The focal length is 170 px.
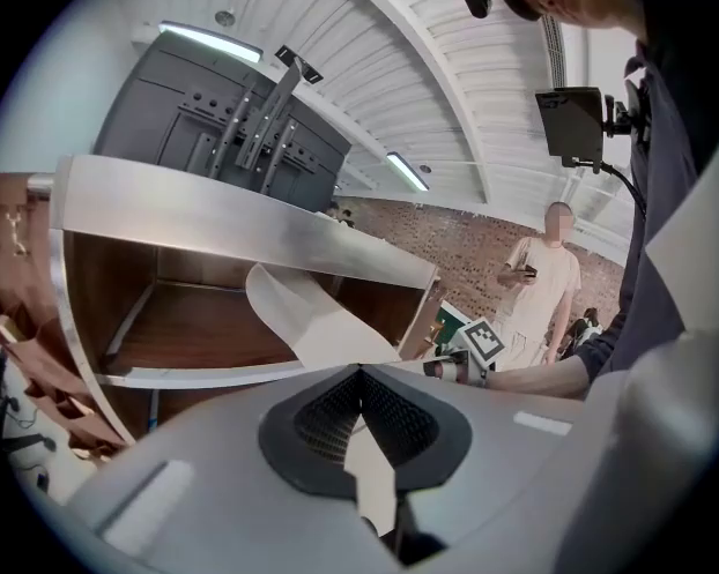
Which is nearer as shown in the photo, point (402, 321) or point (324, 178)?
point (402, 321)

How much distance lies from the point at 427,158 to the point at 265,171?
3.02 m

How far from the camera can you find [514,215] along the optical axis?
92.52 inches

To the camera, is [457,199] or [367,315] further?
[457,199]

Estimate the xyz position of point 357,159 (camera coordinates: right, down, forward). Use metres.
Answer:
(-0.042, -2.925, 3.470)

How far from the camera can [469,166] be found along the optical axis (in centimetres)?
219.0

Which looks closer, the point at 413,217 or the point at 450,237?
the point at 450,237

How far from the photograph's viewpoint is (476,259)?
283.4 centimetres

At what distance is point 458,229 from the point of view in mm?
3084

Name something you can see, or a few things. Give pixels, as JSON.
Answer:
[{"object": "slipper", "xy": [314, 325]}]

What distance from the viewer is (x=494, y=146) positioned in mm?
1490

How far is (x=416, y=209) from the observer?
12.304ft

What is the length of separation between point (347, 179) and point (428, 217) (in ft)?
10.05

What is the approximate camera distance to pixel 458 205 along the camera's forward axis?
10.106 ft

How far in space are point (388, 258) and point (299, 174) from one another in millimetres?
772

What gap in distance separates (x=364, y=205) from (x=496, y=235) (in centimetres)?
362.8

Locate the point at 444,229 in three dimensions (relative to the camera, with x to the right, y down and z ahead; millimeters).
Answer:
(1754, -1188, 3289)

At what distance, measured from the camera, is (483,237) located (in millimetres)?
2748
